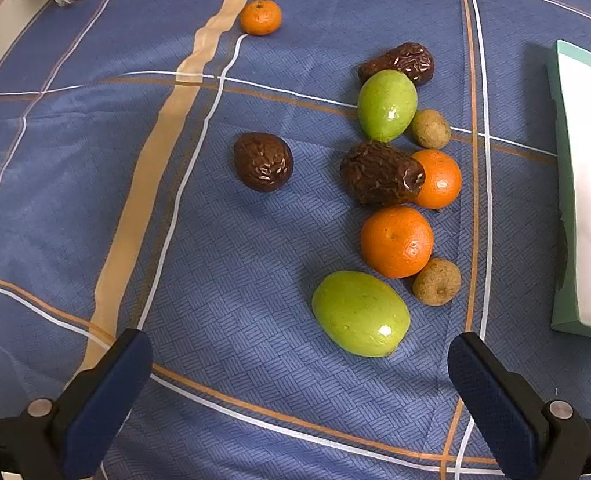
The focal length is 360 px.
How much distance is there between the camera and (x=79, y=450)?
0.057 metres

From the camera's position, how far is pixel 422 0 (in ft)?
0.843

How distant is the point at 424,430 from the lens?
162 mm

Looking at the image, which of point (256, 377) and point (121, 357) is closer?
point (121, 357)

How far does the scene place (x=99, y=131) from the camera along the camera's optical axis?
0.254 m

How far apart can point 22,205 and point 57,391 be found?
0.164m

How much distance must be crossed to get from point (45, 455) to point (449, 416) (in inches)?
7.18

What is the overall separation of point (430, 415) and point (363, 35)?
27.4 cm

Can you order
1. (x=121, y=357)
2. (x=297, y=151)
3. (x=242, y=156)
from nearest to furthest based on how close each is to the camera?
(x=121, y=357), (x=242, y=156), (x=297, y=151)

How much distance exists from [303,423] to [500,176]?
7.53 inches

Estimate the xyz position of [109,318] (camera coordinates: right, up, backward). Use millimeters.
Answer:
(-120, -52, -204)

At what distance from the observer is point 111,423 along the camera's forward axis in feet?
0.240

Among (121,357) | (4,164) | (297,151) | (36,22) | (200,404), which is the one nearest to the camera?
(121,357)

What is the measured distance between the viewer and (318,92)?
23.7 cm

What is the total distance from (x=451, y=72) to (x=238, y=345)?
0.793ft

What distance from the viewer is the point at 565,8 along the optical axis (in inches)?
9.49

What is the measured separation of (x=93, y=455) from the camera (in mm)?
62

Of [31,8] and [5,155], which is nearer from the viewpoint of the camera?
[5,155]

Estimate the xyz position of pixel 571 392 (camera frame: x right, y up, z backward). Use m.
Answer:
(0.165, -0.094, -0.151)

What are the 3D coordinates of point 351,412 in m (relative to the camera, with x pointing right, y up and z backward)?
(0.029, -0.091, -0.171)

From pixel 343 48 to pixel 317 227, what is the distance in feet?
0.491

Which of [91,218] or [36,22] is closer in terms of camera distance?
[91,218]

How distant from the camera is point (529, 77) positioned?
22.0 centimetres
